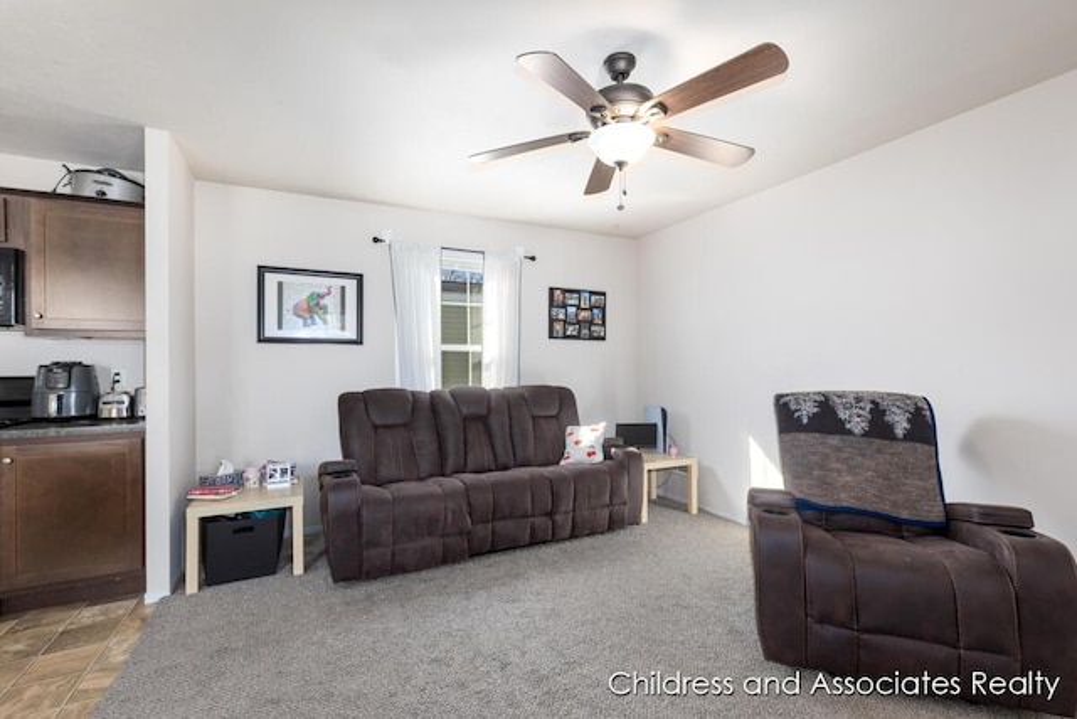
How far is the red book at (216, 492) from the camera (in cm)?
284.0
